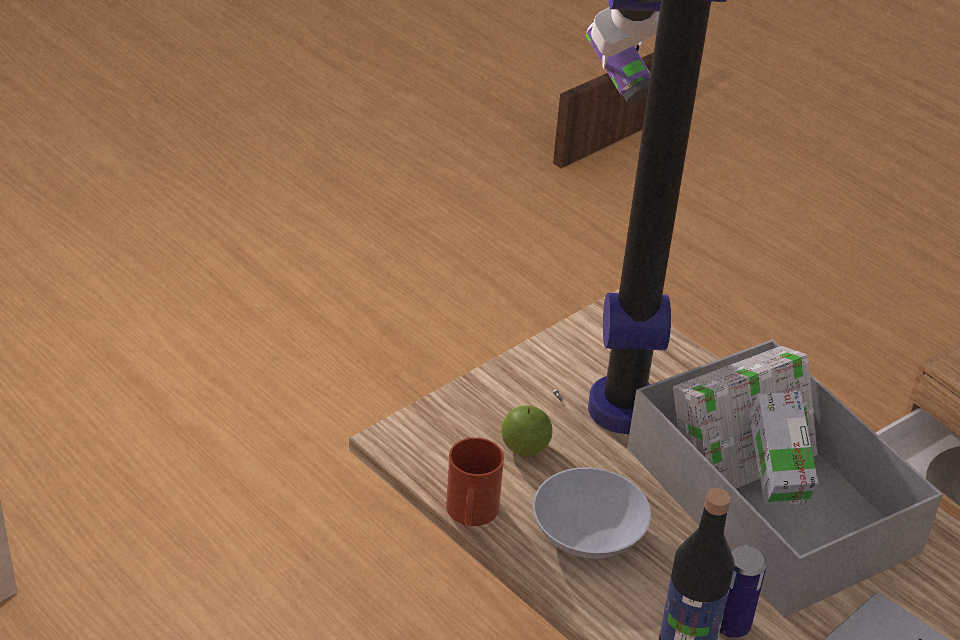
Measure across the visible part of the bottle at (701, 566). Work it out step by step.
Real size ≈ 7.3 cm
Endpoints: (674, 561), (732, 572)
Size in the image = √((732 - 674)² + (572 - 561)²) = 59 px
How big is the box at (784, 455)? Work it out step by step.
Real size ≈ 15.6 cm
Endpoints: (773, 393), (793, 503)
Size in the image = √((793 - 773)² + (503 - 393)²) = 112 px
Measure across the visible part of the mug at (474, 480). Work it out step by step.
Real size ≈ 7.5 cm
Endpoints: (448, 479), (501, 483)
Size in the image = √((501 - 448)² + (483 - 479)²) = 53 px
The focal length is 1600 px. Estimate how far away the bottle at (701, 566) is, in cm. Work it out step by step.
Depth = focal length · real size / size in the image = 1600 · 7.3 / 59 = 198.0 cm
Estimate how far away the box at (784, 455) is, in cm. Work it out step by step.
Depth = focal length · real size / size in the image = 1600 · 15.6 / 112 = 222.9 cm
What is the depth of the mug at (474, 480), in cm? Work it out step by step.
Depth = focal length · real size / size in the image = 1600 · 7.5 / 53 = 226.4 cm
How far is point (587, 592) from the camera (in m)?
2.228
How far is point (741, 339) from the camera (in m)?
4.058
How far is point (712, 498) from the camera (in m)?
1.960
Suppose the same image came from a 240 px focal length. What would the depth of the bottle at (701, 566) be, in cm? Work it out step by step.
Depth = focal length · real size / size in the image = 240 · 7.3 / 59 = 29.7 cm
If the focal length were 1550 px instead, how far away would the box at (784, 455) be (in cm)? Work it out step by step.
Depth = focal length · real size / size in the image = 1550 · 15.6 / 112 = 215.9 cm
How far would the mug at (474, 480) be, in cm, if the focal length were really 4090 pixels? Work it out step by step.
Depth = focal length · real size / size in the image = 4090 · 7.5 / 53 = 578.8 cm
